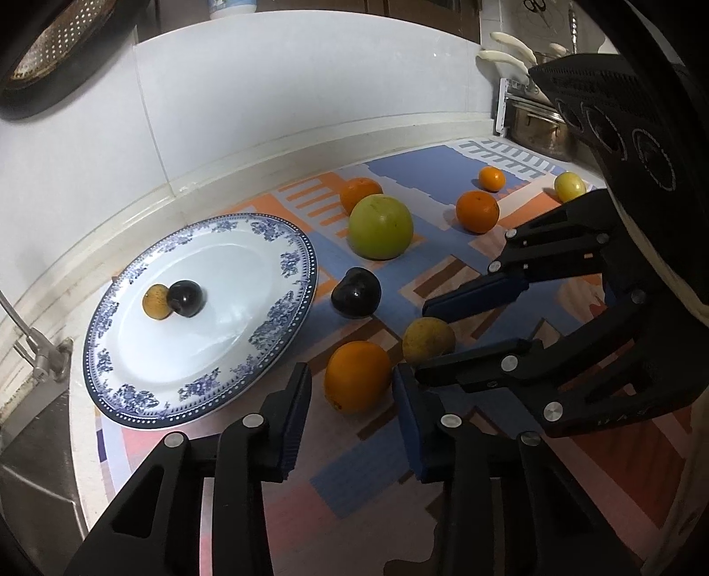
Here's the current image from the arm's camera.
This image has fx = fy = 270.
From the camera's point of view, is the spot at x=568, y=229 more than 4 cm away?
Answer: Yes.
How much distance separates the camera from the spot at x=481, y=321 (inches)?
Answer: Approx. 6.2 in.
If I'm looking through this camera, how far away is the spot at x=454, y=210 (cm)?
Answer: Approx. 25.2 cm.
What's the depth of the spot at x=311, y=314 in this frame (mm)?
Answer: Approx. 171 mm.
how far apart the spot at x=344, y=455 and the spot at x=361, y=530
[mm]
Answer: Approx. 38 mm.
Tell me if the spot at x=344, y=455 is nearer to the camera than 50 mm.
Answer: No.
